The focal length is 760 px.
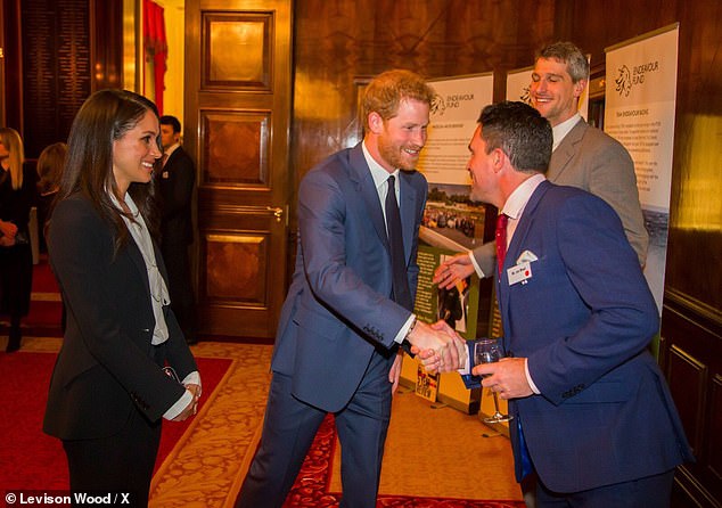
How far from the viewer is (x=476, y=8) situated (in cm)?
636

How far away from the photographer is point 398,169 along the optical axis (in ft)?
9.00

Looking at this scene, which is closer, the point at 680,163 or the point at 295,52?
the point at 680,163

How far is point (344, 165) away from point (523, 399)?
42.7 inches

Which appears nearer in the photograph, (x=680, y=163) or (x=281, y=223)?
(x=680, y=163)

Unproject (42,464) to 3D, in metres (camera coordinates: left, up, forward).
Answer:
(1.63, -1.08, 3.91)

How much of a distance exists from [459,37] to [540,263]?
4878 mm

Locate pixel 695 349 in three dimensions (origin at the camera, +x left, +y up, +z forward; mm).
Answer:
(-1592, -453, 3627)

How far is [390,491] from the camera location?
3.82 metres

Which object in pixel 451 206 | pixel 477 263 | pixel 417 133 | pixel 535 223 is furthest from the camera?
pixel 451 206

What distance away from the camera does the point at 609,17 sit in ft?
15.7

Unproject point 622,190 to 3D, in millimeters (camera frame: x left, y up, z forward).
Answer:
(-1003, 243, 2922)

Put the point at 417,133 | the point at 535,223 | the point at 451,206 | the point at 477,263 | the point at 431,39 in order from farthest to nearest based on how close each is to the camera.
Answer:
the point at 431,39
the point at 451,206
the point at 477,263
the point at 417,133
the point at 535,223

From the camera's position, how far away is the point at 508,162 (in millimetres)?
2090

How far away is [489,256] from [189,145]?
4.10m

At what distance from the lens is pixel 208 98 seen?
667cm

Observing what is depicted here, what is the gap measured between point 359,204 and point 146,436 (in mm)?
1020

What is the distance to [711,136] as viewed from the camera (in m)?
3.40

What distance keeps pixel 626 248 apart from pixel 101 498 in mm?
1487

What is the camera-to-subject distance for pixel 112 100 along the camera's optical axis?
2.10m

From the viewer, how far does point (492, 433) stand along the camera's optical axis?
4.82m

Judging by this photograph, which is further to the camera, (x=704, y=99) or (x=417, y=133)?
(x=704, y=99)

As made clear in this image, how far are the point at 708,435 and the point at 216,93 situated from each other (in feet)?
15.8
